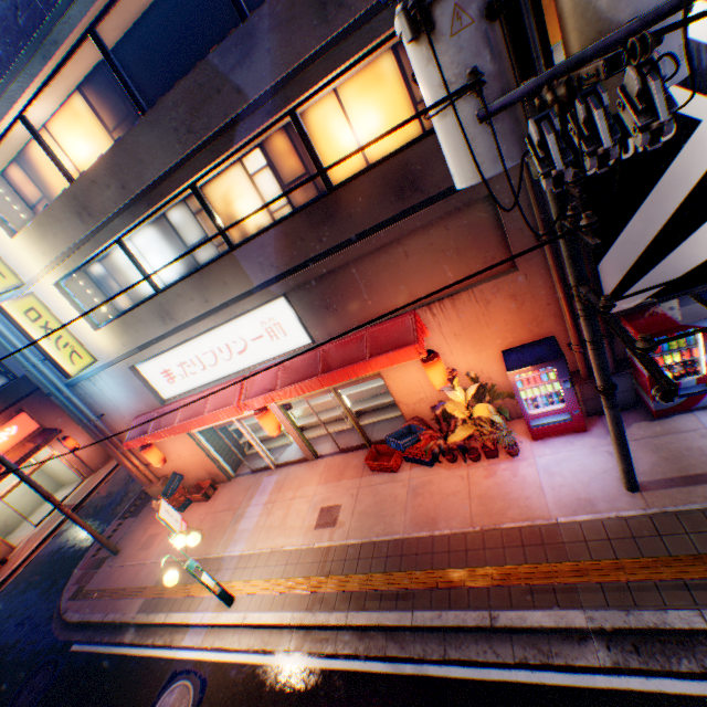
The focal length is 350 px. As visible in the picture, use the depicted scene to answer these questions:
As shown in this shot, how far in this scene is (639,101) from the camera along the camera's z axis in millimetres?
2373

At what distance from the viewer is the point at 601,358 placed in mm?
5152

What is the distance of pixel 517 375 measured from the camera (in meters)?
7.53

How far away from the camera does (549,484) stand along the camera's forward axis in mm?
7164

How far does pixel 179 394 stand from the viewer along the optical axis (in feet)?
38.1

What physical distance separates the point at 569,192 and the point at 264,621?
960 centimetres

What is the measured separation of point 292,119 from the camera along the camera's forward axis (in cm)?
675

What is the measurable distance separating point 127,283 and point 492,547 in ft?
38.7

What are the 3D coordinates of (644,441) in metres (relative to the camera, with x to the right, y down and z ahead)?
(5.73, 1.73, 6.96)

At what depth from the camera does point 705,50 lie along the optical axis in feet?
16.1

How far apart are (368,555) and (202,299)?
7343mm

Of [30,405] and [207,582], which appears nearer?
[207,582]

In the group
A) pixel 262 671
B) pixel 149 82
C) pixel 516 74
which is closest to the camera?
pixel 516 74

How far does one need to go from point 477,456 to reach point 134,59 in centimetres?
1165

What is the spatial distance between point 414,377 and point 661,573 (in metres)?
5.50

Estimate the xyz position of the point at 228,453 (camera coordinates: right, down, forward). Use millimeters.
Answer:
(-4769, 3803, 13445)

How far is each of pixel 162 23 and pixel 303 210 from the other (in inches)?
179

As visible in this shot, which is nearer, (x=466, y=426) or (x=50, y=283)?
(x=466, y=426)

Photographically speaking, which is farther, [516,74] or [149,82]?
[149,82]

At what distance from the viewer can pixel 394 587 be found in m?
6.94

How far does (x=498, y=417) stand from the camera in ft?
25.8

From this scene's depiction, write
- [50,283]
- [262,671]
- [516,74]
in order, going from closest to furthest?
[516,74] → [262,671] → [50,283]

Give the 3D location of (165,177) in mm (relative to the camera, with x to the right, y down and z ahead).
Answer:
(-4090, -3826, 7676)
